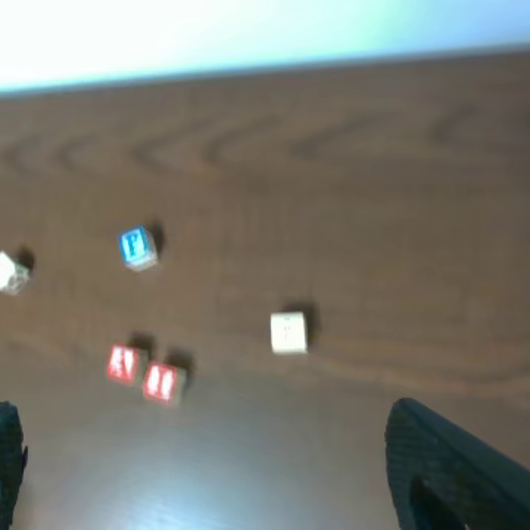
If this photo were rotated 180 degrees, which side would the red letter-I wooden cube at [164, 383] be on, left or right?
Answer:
right
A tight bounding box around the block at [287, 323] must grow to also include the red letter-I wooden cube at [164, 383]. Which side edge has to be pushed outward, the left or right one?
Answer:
left
